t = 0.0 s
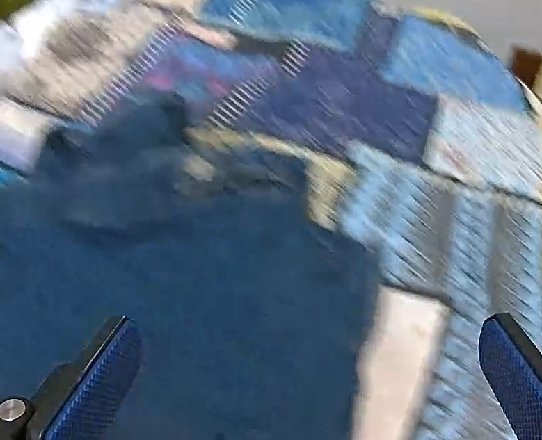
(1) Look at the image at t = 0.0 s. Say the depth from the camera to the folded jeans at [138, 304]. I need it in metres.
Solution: About 0.297 metres
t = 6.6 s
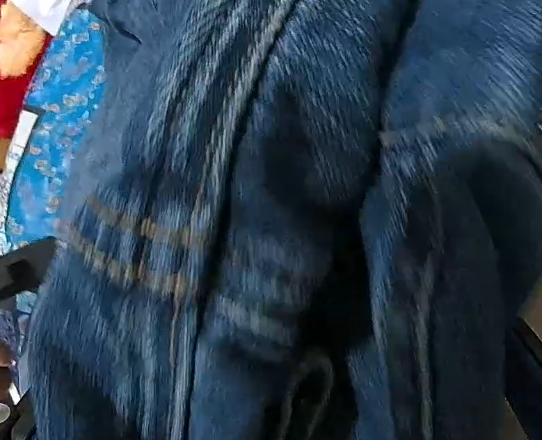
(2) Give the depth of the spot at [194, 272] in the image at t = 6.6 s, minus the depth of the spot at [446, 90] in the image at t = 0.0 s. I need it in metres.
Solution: -0.409 metres
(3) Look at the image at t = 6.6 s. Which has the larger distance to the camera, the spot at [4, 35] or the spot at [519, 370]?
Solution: The spot at [4, 35]
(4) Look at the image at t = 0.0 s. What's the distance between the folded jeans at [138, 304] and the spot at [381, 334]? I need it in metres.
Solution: About 0.171 metres
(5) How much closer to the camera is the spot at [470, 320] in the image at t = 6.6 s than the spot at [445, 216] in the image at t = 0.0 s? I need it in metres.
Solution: 0.273 metres
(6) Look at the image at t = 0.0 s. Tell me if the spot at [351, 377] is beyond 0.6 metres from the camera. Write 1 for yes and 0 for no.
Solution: 0
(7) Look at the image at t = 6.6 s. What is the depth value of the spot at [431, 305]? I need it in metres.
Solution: About 0.061 metres
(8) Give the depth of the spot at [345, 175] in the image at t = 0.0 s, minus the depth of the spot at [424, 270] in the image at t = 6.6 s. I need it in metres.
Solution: 0.288 metres
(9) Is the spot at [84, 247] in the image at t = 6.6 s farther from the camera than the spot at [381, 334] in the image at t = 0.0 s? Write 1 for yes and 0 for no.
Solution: 0
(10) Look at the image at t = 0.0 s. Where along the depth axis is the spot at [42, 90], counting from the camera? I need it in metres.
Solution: About 0.530 metres
